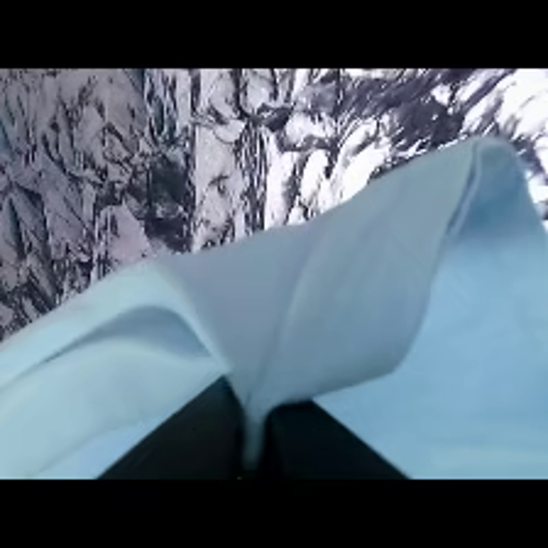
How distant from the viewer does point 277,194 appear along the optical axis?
338 mm

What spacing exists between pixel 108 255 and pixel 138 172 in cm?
7.0

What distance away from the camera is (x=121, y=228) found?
0.42 m

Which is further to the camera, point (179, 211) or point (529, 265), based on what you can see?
point (179, 211)

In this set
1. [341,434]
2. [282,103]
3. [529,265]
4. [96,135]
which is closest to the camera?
[341,434]

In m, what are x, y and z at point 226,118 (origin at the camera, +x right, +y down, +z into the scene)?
(-0.008, -0.116, 0.352)

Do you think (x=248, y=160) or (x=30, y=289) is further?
(x=30, y=289)

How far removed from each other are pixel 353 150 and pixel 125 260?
0.635 feet

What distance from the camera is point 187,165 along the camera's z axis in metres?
0.37

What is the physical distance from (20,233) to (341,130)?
30.6 centimetres

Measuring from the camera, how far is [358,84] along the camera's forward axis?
0.30 m

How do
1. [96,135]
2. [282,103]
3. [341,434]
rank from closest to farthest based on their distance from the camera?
[341,434] < [282,103] < [96,135]

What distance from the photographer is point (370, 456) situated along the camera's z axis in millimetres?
96

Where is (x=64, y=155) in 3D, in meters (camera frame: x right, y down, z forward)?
(-0.137, -0.117, 0.442)

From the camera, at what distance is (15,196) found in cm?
48.5

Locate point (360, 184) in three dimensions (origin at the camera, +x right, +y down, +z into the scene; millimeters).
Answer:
(67, -65, 307)

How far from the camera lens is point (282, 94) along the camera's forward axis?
32.8 cm

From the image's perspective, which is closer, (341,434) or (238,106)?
(341,434)

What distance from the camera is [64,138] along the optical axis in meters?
0.44

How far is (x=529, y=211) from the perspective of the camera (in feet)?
0.85

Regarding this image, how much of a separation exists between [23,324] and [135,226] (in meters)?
0.17

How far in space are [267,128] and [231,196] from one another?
1.90 inches

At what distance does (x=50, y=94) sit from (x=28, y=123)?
0.04 m
